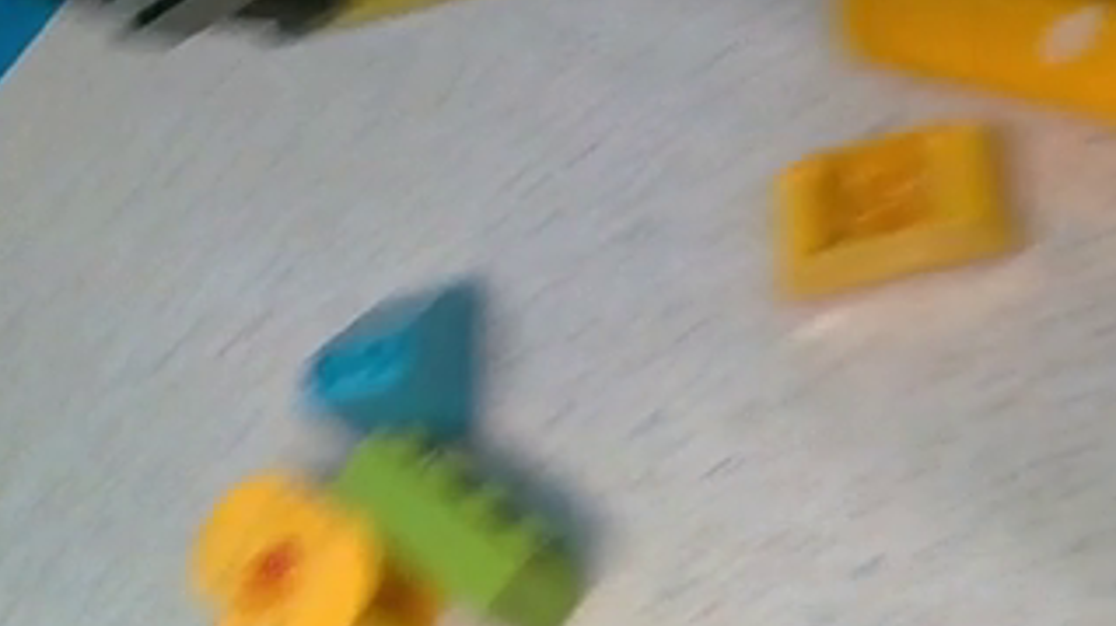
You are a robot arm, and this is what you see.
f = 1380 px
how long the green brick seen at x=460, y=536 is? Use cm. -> Along its longest axis, the green brick seen at x=460, y=536 measures 7.0 centimetres.
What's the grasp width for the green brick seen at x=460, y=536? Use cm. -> To grasp the green brick seen at x=460, y=536, the gripper must open about 2.9 centimetres.
